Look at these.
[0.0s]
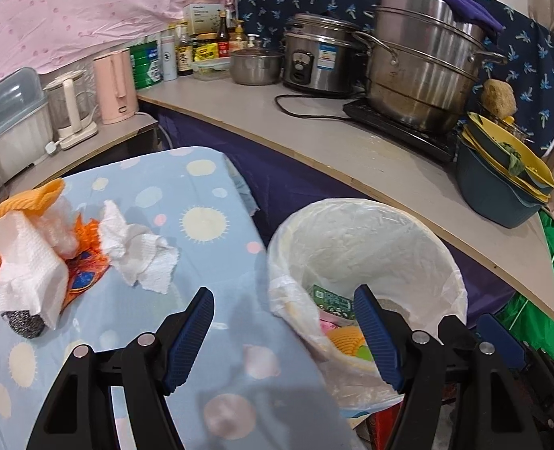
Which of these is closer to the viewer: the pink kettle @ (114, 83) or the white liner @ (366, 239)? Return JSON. {"estimate": "white liner"}
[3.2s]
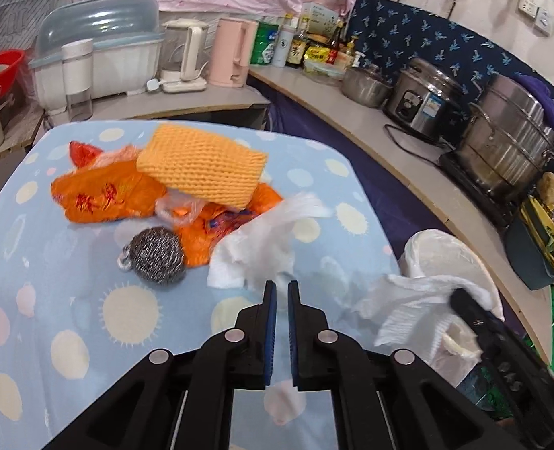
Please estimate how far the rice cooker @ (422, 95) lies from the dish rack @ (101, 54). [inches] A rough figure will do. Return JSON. {"estimate_in": 37}
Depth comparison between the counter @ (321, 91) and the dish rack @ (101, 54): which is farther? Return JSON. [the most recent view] {"estimate": "counter"}
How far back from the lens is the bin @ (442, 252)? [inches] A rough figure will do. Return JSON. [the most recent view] {"estimate_in": 16}
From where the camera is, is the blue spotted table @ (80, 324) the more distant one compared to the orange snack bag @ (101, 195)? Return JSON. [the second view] {"estimate": false}
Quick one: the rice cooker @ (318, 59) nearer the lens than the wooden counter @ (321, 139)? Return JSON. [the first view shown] {"estimate": false}
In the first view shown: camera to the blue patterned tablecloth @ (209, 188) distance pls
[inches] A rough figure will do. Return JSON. {"estimate_in": 15}
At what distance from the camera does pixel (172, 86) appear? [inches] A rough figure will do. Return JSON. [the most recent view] {"estimate_in": 23}
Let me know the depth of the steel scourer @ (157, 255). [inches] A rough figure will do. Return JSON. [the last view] {"estimate_in": 8}
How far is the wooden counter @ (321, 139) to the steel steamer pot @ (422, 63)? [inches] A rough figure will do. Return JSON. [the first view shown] {"estimate_in": 11}
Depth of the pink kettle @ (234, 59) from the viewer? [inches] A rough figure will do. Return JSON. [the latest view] {"estimate_in": 26}
